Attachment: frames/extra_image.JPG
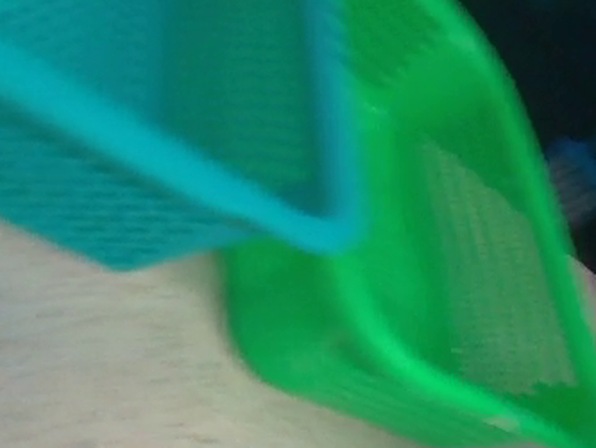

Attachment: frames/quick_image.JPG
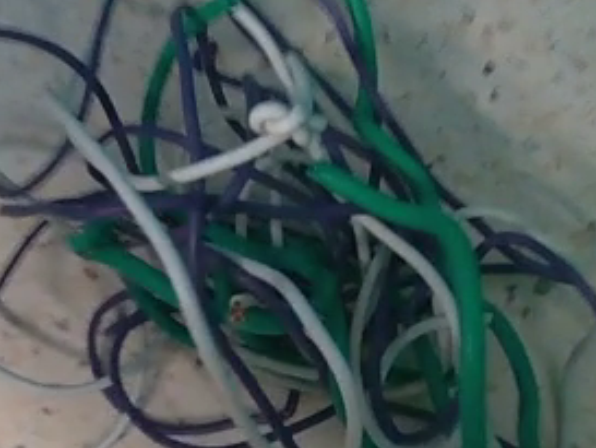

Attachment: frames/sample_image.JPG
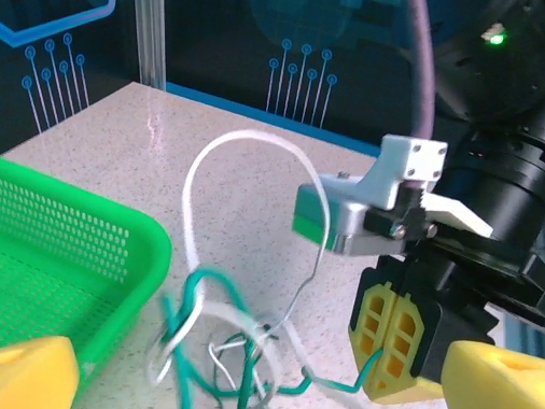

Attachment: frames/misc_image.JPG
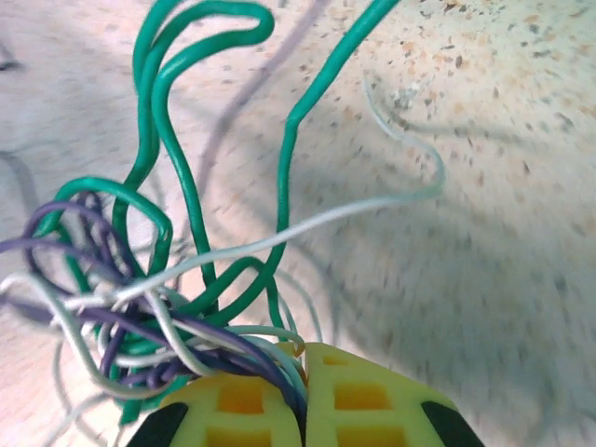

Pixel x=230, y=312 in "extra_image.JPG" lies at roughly 34.6 centimeters from the camera.
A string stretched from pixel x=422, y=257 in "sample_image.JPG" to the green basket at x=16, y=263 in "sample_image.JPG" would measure 42.6 centimeters.
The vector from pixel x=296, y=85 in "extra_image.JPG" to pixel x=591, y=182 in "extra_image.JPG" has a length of 56.6 centimeters.
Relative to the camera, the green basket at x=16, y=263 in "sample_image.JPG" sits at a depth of 44.4 centimeters.
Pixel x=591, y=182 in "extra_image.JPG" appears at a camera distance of 78.3 centimeters.
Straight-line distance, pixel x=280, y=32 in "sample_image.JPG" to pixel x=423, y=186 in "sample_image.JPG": 62.7 centimeters.
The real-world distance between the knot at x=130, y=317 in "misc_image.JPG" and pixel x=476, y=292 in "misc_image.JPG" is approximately 9.4 centimeters.
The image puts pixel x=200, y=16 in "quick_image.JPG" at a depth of 16.3 centimeters.
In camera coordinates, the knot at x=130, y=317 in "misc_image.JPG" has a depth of 7.2 centimeters.
